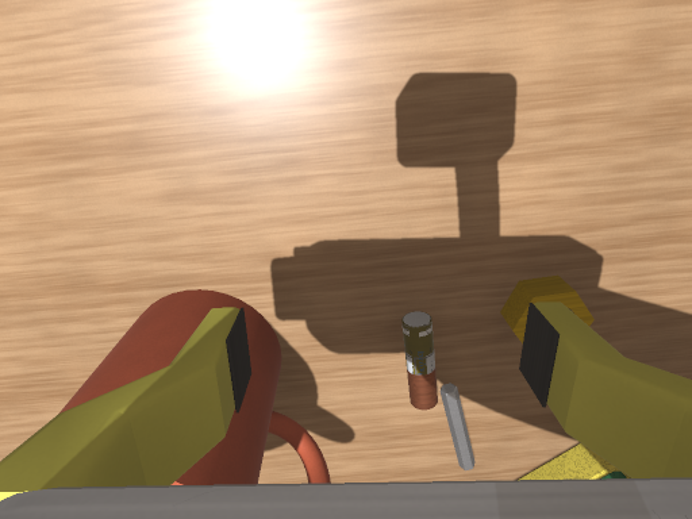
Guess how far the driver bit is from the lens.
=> Roughly 230 mm
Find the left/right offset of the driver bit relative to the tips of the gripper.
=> Right: 49 mm
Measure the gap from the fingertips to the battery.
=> Roughly 92 mm
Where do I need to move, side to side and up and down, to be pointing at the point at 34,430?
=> Left: 183 mm and down: 110 mm
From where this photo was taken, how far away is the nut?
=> Roughly 191 mm
